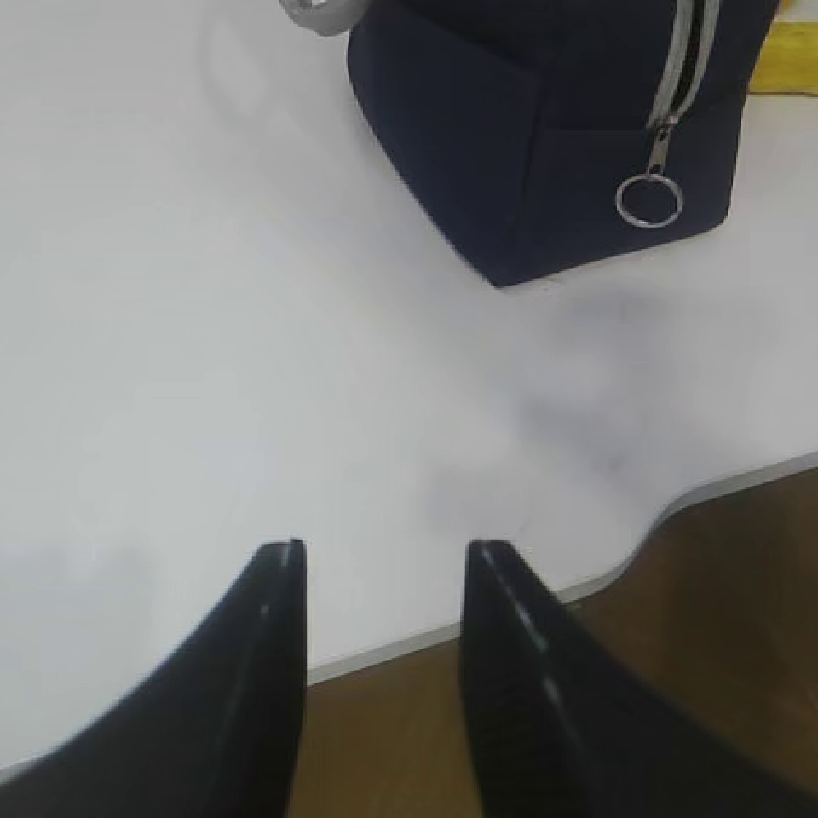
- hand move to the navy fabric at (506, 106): Right: 5.7 centimetres / up: 5.5 centimetres / forward: 29.7 centimetres
